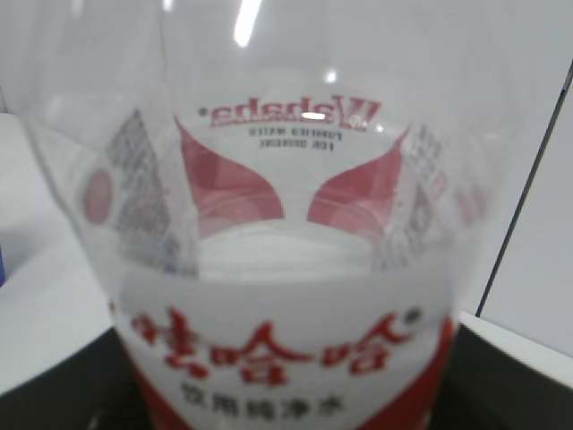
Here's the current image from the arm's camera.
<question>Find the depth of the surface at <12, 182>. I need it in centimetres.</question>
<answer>58.1 cm</answer>
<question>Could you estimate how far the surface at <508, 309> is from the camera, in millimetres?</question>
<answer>385 mm</answer>
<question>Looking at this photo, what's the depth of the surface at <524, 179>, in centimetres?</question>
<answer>33.5 cm</answer>
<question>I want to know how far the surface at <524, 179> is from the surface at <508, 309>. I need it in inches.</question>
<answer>4.8 in</answer>
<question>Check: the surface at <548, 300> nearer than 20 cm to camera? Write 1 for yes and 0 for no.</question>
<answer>0</answer>
